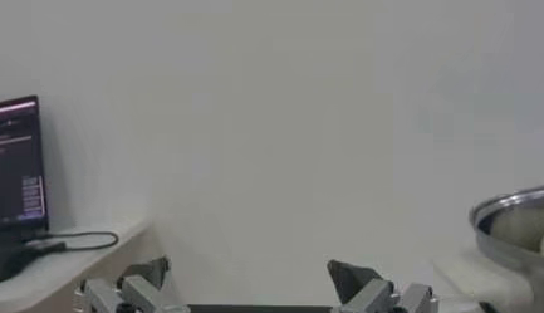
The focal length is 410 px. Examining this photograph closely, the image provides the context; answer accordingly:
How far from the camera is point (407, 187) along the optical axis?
2.308 feet

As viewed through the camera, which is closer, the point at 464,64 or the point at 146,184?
the point at 464,64

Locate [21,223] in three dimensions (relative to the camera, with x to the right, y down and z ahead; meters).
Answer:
(-0.482, 0.128, 0.749)

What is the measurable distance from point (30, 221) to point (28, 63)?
0.315 metres

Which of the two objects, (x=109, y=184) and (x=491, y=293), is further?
(x=109, y=184)

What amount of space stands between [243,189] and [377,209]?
0.761 feet

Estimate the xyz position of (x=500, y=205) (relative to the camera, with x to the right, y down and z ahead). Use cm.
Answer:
(24.7, 5.4, 47.1)

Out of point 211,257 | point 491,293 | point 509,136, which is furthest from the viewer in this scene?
point 211,257

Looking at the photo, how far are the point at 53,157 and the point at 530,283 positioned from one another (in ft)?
2.573

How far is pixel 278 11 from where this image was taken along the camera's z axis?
72.0cm

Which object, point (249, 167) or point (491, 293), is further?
point (249, 167)

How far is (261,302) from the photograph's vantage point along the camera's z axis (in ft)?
2.409

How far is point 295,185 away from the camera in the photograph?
0.726m

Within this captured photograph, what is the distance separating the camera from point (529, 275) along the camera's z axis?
1.043ft

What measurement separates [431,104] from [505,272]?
40.1cm

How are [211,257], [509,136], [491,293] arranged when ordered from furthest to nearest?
[211,257]
[509,136]
[491,293]

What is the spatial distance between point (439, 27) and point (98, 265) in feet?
2.423

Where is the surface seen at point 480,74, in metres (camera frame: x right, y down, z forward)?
(0.327, -0.128, 0.684)

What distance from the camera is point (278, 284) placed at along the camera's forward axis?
73.3 cm

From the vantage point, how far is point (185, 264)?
75.3 cm

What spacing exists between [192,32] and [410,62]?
1.234ft

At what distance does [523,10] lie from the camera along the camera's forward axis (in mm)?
672

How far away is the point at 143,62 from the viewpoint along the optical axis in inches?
29.71
